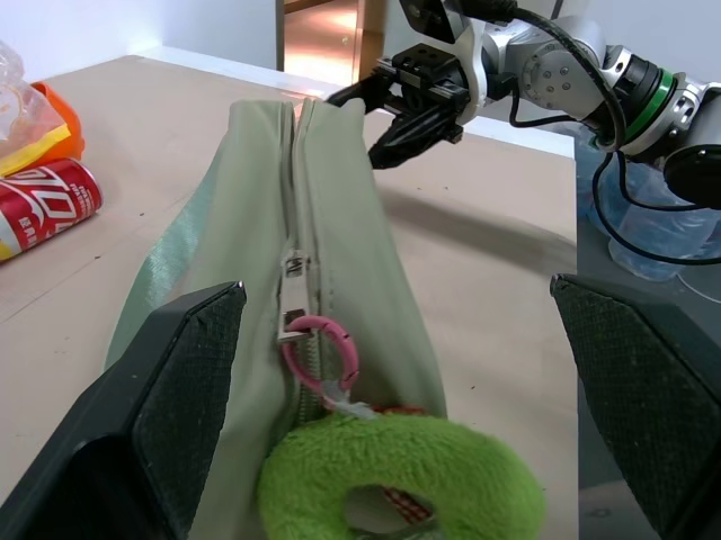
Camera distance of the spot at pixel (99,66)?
Depth: 70.3 cm.

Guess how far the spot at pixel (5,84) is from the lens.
Roughly 32.1 cm from the viewpoint.

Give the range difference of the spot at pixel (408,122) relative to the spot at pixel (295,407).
by 14.3 cm

